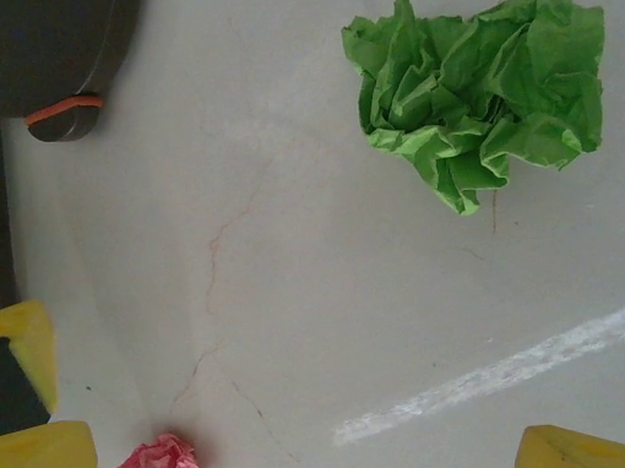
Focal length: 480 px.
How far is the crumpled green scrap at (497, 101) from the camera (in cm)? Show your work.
Actual span ≈ 5.8 cm
Edge pixels: (358, 109), (600, 96)
Apparent span = √((600 - 358)² + (109 - 96)²) = 242 px
Depth = focal length × actual span / apparent span = 480 × 5.8 / 242 = 11.5 cm
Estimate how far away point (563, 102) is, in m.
0.11
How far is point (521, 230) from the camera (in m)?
0.15
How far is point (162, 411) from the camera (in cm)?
22.8
